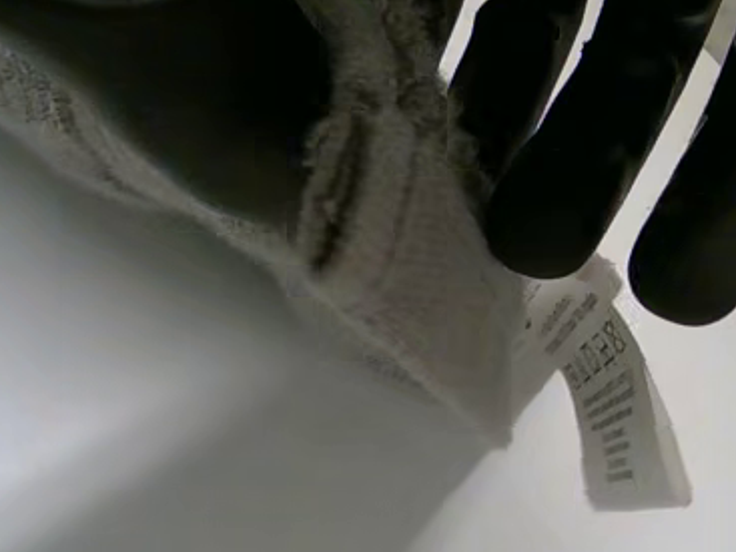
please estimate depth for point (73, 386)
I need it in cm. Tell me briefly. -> It's 25.0 centimetres away.
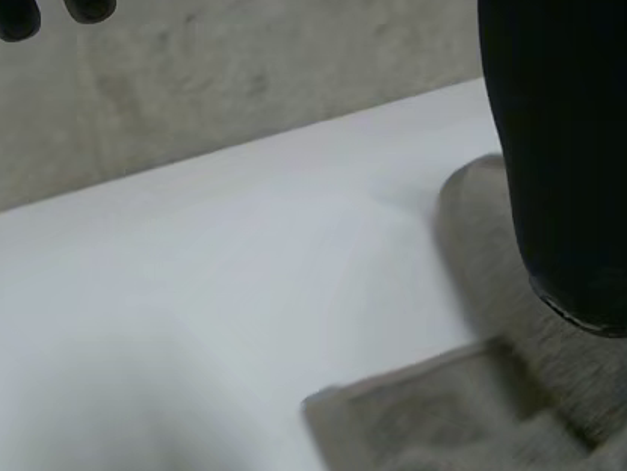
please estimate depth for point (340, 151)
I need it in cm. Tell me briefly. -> It's 68.6 centimetres away.
